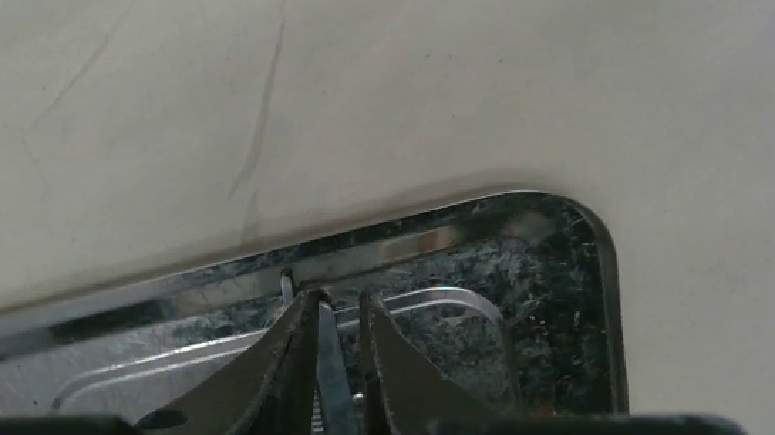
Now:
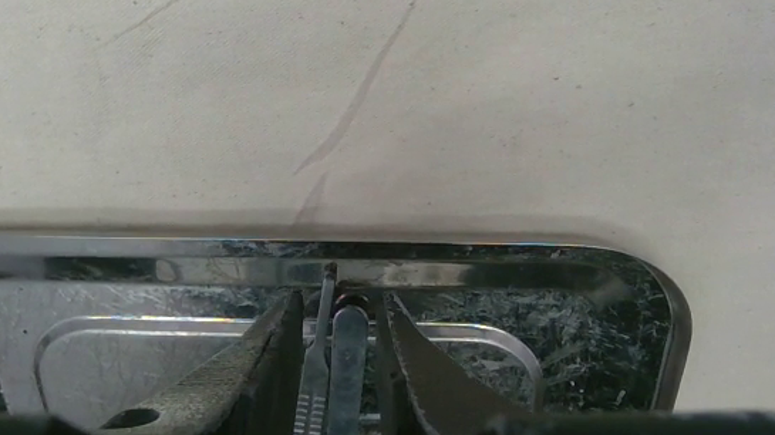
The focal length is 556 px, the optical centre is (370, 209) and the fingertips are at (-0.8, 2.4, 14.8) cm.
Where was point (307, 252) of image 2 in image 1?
[259, 264]
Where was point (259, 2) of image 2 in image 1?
[150, 59]
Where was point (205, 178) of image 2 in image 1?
[151, 224]
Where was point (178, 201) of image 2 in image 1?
[134, 250]
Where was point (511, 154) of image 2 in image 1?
[410, 131]
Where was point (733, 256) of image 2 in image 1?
[633, 168]
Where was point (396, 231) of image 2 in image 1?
[331, 224]
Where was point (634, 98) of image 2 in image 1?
[502, 54]
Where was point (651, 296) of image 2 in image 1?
[573, 222]
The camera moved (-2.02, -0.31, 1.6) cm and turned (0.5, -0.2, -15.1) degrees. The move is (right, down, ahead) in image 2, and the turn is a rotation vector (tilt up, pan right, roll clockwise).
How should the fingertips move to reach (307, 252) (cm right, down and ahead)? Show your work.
Match in image 1: (259, 264)
Lens distortion: small
Corrected for the turn = (259, 264) rotated by (-0.5, 0.2, 15.1) degrees = (250, 238)
Parallax in x = 250 - 307 = -57 px
Pixels from centre = 250 - 370 = -120 px
Depth = (focal length * move right - pixels from centre * move ahead) / parallax = (556 * (-2.02) - (-120) * 1.6) / (-57) = (-1123.12 - (-192)) / (-57) = -931.12 / (-57) = 16.3 cm
Right of the camera = (x - centre x) * depth / focal length = (307 - 370) * 16.3 / 556 = -1.8 cm
Down from the camera = (y - centre y) * depth / focal length = (252 - 209) * 16.3 / 556 = 1.3 cm
Offset = (right, down, depth) - fingertips = (-1.8, 1.3, 16.3) - (-0.8, 2.4, 14.8) = (-1.0, -1.1, 1.5) cm
Between the fingers? no
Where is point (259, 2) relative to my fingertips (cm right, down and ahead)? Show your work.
Match in image 1: (150, 59)
Lens distortion: small
Corrected for the turn = (150, 59) rotated by (-0.5, 0.2, 15.1) degrees = (199, 13)
Parallax in x = 199 - 259 = -60 px
Pixels from centre = 199 - 370 = -171 px
Depth = (focal length * move right - pixels from centre * move ahead) / parallax = (556 * (-2.02) - (-171) * 1.6) / (-60) = (-1123.12 - (-273.6)) / (-60) = -849.52 / (-60) = 14.2 cm
Right of the camera = (x - centre x) * depth / focal length = (259 - 370) * 14.2 / 556 = -2.8 cm
Down from the camera = (y - centre y) * depth / focal length = (2 - 209) * 14.2 / 556 = -5.3 cm
Offset = (right, down, depth) - fingertips = (-2.8, -5.3, 14.2) - (-0.8, 2.4, 14.8) = (-2.0, -7.7, -0.6) cm
Between the fingers? no
